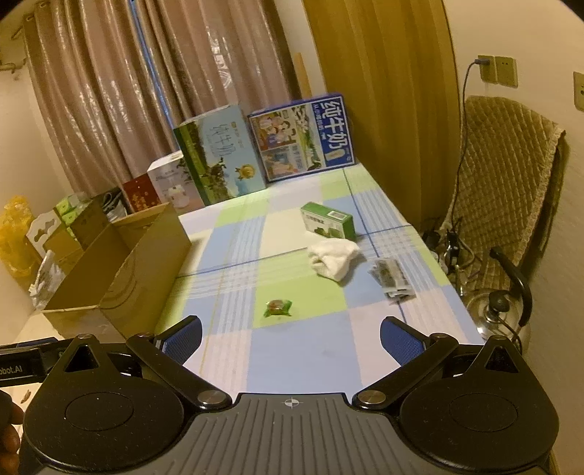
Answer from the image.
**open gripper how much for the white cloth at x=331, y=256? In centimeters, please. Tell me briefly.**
It's about 6.9 cm across.

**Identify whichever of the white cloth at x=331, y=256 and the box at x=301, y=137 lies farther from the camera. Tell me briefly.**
The box is further.

